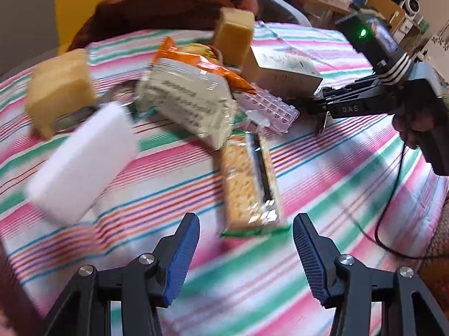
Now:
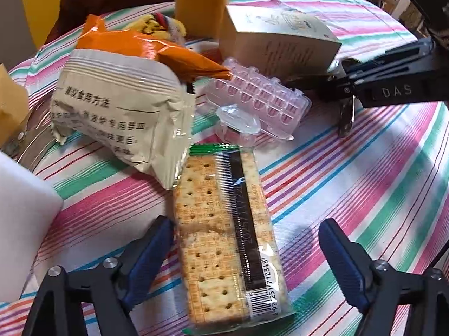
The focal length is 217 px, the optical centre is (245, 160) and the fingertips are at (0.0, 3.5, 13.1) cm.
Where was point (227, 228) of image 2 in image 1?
[252, 171]
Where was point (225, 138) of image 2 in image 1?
[248, 128]
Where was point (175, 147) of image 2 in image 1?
[224, 127]
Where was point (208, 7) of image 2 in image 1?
[238, 45]
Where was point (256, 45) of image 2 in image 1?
[269, 75]
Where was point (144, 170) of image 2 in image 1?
[203, 137]
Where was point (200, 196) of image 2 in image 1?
[237, 153]
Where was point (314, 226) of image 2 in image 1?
[299, 183]
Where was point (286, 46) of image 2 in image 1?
[287, 78]
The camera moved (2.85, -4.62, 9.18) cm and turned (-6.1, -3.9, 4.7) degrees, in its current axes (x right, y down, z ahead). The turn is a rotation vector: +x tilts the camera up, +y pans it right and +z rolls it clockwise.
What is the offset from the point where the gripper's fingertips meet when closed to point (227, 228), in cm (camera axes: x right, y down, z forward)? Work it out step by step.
In image 1: (252, 171)
Lens distortion: small
Corrected for the turn = (252, 171) rotated by (6.1, 3.9, -4.7) degrees = (267, 147)
Shift in y = 147 - 228 = -81 px
Pixels from centre = 147 - 160 = -13 px
Depth = (focal length × move down - pixels from centre × move ahead) / shift = (217 × (-4.62) - (-13) × 9.18) / (-81) = (-1002.54 - (-119.34)) / (-81) = -883.2 / (-81) = 10.9 cm
Right of the camera ≈ -1.0 cm
Down from the camera ≈ 3.6 cm
From the fingertips = (right, down, depth) - fingertips = (-1.0, 3.6, 10.9) - (0.0, 3.5, 13.1) = (-1.0, 0.1, -2.2) cm
If I closed now, would that point be between the fingertips? yes
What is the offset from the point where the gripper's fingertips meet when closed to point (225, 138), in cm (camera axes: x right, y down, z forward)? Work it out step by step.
In image 1: (248, 128)
Lens distortion: small
Corrected for the turn = (248, 128) rotated by (6.1, 3.9, -4.7) degrees = (259, 103)
Shift in y = 103 - 138 = -35 px
Pixels from centre = 103 - 160 = -57 px
Depth = (focal length × move down - pixels from centre × move ahead) / shift = (217 × (-4.62) - (-57) × 9.18) / (-35) = (-1002.54 - (-523.26)) / (-35) = -479.28 / (-35) = 13.7 cm
Right of the camera = (x - centre x) × depth / focal length = (225 - 245) × 13.7 / 217 = -1.3 cm
Down from the camera = (y - centre y) × depth / focal length = (138 - 160) × 13.7 / 217 = -1.4 cm
From the fingertips = (right, down, depth) - fingertips = (-1.3, -1.4, 13.7) - (0.0, 3.5, 13.1) = (-1.3, -4.9, 0.6) cm
If I closed now, would that point be between the fingertips? no
